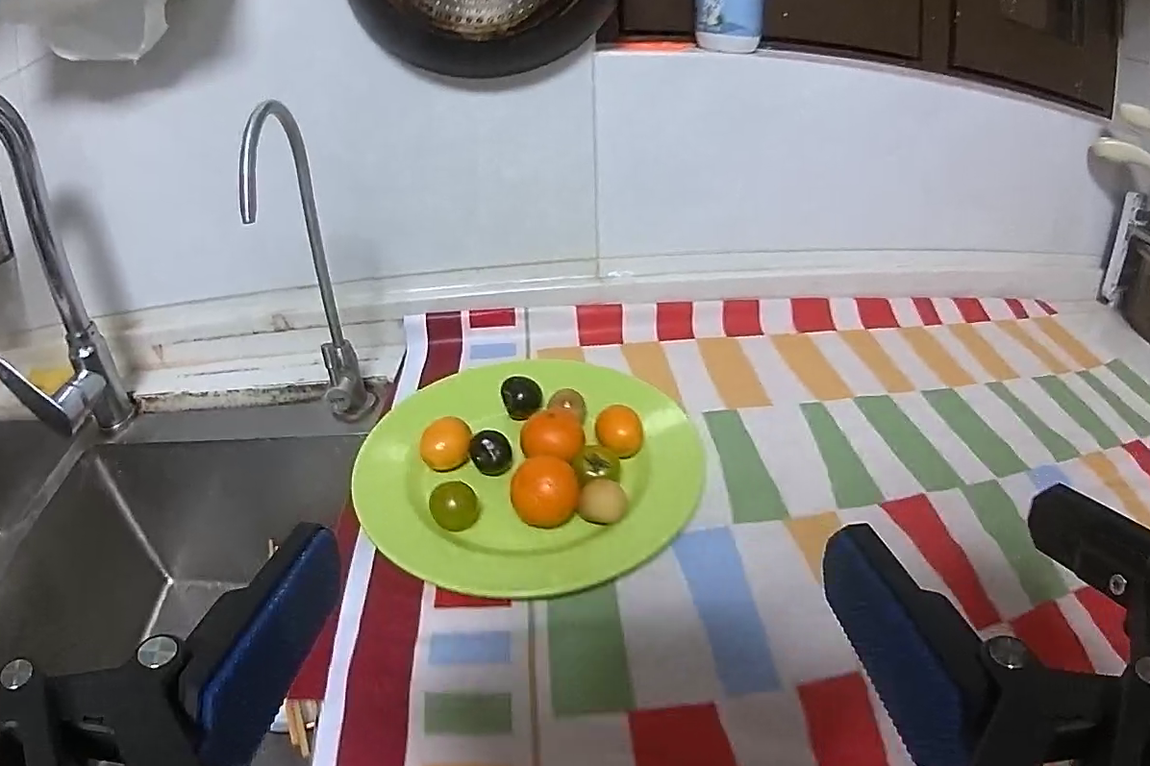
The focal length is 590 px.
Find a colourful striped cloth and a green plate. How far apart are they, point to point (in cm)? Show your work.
Colourful striped cloth: pixel (666, 759), depth ≈ 21.0 cm
Green plate: pixel (501, 555), depth ≈ 31.0 cm
Difference in the image plane ≈ 10.3 cm
Depth difference = 31.0 − 21.0 = 10.0 cm
Total distance = √(difference in the image plane² + depth difference²) = √(10.3² + 10.0²) = 14.4 cm
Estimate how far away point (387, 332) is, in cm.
52.7
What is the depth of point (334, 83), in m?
0.42
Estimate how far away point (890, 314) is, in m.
0.55
